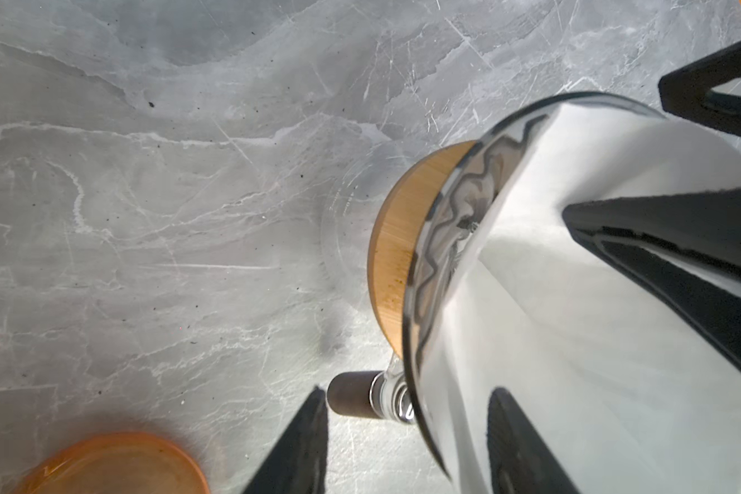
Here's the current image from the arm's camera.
Question: What two moves in the plane at right angles to the fingers would put the TCP in line with the dripper @ (413, 297)?
A: right: 0.2 centimeters, then up: 2.9 centimeters
B: right: 0.2 centimeters, then down: 2.9 centimeters
Answer: A

Question: Give me the depth of the dripper @ (413, 297).
A: 8.7 centimeters
B: 4.1 centimeters
Answer: A

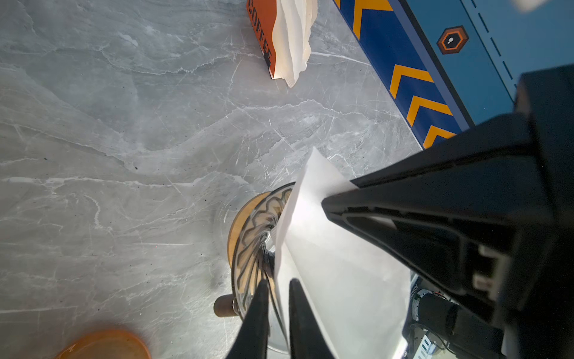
Question: What two moves in the plane at right angles to the fingers would put the TCP in line with the orange pack @ (260, 33)?
A: right: 2.5 centimeters, then down: 13.4 centimeters
B: left: 2.5 centimeters, then down: 13.4 centimeters
C: left: 2.5 centimeters, then up: 13.4 centimeters
D: right: 2.5 centimeters, then up: 13.4 centimeters
Answer: C

Question: Give me the depth of the orange pack @ (260, 33).
A: 12.4 centimeters
B: 7.7 centimeters
C: 32.7 centimeters
D: 20.2 centimeters
Answer: C

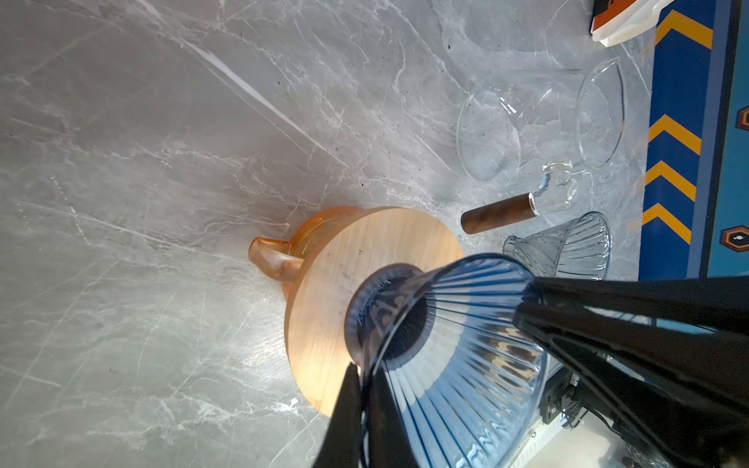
Question: What two moves in the plane at right angles to the fingers would put the TCP in line with the lid @ (344, 259)?
Answer: left: 0.9 centimeters, then up: 1.6 centimeters

Question: Give me the depth of the lid @ (344, 259).
A: 13.2 centimeters
B: 37.9 centimeters
C: 7.8 centimeters
D: 22.3 centimeters
Answer: A

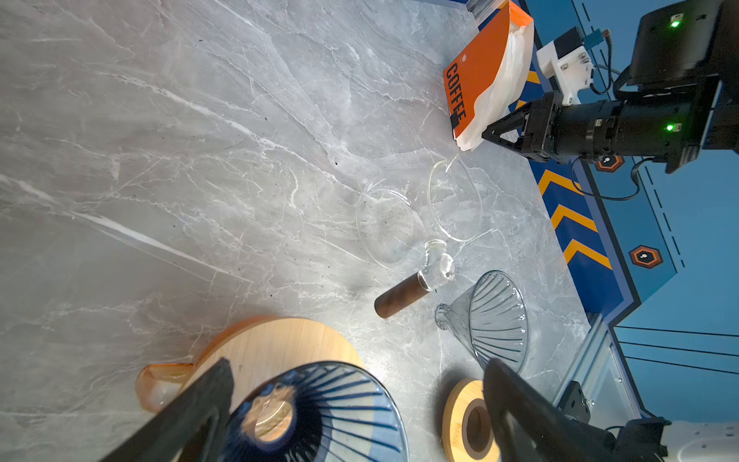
Question: What two moves in the plane at right angles to the fingers would put the TCP in line with the blue dripper @ (320, 408)?
A: right: 2.3 centimeters, then down: 7.3 centimeters
B: right: 2.3 centimeters, then up: 7.3 centimeters
C: left: 2.3 centimeters, then down: 7.3 centimeters
D: left: 2.3 centimeters, then up: 7.3 centimeters
Answer: C

Question: Give me the depth of the blue dripper @ (320, 408).
A: 7.5 centimeters
B: 15.4 centimeters
Answer: B

